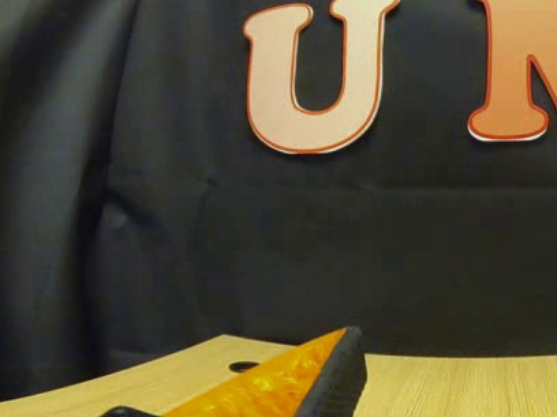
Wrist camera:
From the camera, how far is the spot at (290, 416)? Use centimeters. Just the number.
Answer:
9.5
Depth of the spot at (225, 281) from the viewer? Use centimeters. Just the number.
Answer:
88.3
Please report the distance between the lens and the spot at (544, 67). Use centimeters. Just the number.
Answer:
53.9
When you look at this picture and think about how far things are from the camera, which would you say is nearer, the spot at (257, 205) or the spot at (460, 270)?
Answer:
spot at (460, 270)
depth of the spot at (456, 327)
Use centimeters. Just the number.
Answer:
65.7
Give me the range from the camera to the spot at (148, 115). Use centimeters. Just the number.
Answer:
93.8
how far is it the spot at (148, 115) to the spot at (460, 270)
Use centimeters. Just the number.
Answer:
73.8
